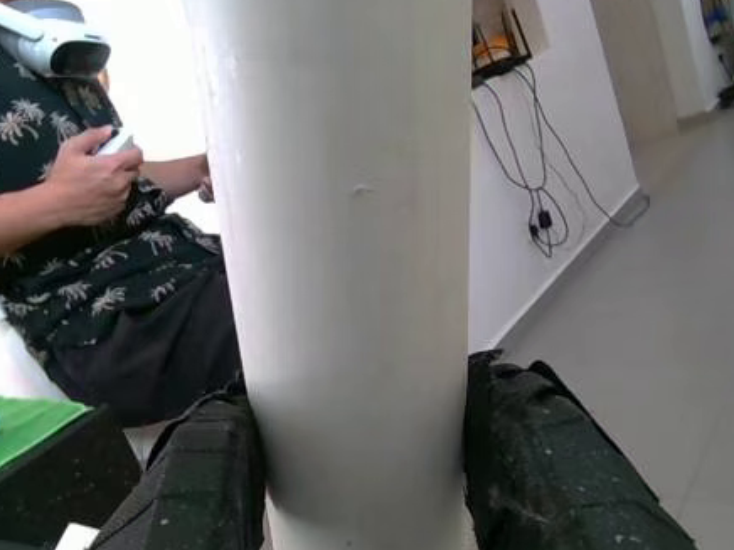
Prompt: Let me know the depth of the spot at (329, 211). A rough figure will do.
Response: Approximately 7 centimeters

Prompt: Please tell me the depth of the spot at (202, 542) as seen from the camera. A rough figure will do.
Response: Approximately 6 centimeters

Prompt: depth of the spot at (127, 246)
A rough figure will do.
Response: Approximately 102 centimeters

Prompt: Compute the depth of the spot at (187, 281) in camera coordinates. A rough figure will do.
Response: Approximately 99 centimeters

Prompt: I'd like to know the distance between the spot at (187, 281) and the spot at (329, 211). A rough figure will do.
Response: Approximately 95 centimeters

